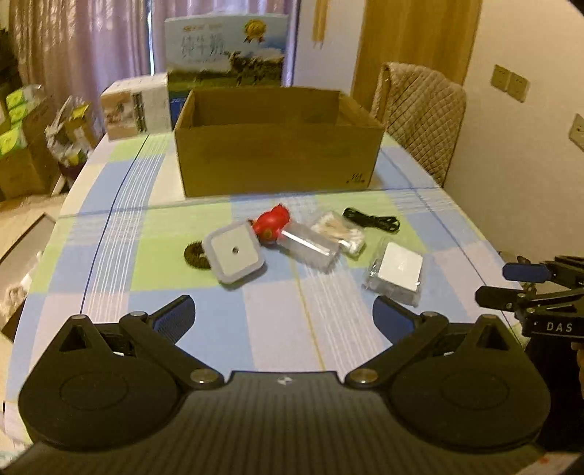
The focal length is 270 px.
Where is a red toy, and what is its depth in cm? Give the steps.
Location: (273, 222)
Edges: (264, 211), (279, 234)
Size in pixels = √((279 - 264)² + (234 - 211)²) = 27 px
Real size ≈ 3.8 cm
Depth = focal length × real size / size in pixels = 270 × 3.8 / 27 = 38.0 cm
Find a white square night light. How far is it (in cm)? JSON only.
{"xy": [234, 254], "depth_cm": 31.9}
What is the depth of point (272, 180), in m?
0.448
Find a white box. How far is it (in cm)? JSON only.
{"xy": [137, 106], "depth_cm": 53.9}
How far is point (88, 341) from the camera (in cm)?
6.6
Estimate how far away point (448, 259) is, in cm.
38.5
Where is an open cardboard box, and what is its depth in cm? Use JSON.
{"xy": [277, 161], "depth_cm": 42.0}
